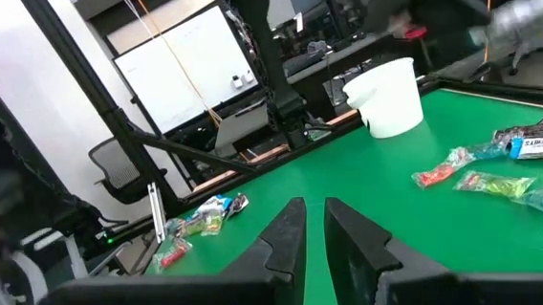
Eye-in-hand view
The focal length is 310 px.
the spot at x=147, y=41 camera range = 3.37 m
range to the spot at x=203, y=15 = 3.30 m
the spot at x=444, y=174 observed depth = 0.41 m
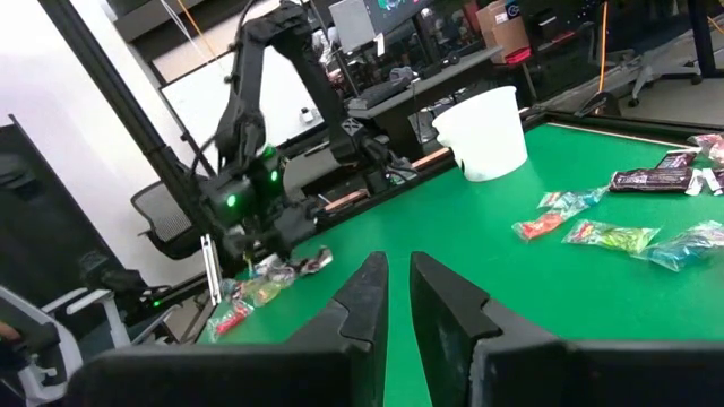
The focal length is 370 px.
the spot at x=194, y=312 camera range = 0.77 m
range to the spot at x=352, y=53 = 3.34 m
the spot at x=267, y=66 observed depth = 3.26 m
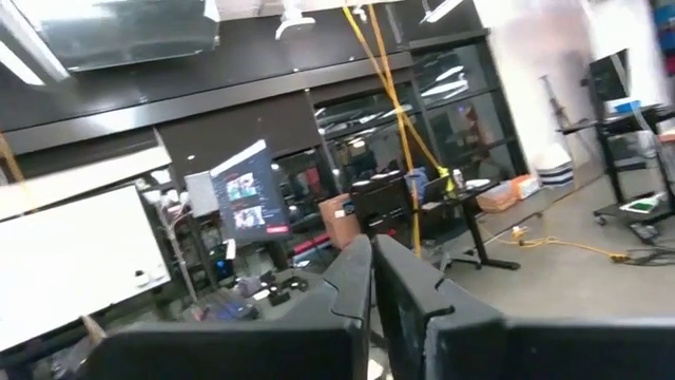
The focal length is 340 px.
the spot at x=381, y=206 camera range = 2.56 m
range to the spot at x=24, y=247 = 2.57 m
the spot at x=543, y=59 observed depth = 5.11 m
